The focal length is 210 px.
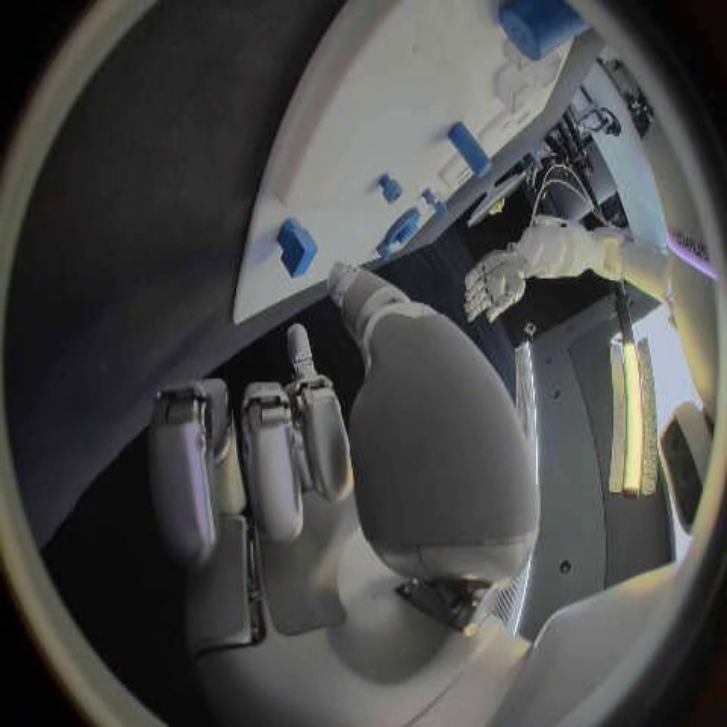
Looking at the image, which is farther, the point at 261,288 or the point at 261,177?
the point at 261,288

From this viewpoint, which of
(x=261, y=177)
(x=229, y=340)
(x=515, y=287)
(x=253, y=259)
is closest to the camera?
(x=261, y=177)

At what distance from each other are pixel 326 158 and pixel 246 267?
0.08m

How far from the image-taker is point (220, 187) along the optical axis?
6.7 centimetres

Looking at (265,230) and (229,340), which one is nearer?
(265,230)

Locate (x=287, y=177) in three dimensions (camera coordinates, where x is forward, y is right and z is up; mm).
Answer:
(75, -32, 68)

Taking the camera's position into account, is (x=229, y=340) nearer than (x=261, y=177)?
No

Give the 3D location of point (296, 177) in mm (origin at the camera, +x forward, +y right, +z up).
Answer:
(74, -27, 66)

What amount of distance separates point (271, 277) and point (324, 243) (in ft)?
0.18

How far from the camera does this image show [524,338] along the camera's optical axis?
2.17m

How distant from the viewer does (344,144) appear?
0.241ft

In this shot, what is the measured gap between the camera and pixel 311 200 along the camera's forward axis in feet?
0.31

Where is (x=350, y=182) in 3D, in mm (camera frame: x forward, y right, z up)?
(102, -4, 85)

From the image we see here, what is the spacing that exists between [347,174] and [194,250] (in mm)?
89

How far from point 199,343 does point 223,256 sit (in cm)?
8.4

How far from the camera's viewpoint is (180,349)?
132 mm

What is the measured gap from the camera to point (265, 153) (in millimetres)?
70

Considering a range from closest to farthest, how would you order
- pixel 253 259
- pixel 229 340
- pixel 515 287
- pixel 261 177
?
1. pixel 261 177
2. pixel 253 259
3. pixel 229 340
4. pixel 515 287

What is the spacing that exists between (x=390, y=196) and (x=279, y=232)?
0.07 meters

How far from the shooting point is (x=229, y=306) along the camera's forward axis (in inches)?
5.85

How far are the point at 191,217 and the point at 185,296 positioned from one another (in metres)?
0.05

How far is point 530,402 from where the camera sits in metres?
1.53

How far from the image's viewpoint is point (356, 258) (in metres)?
0.28
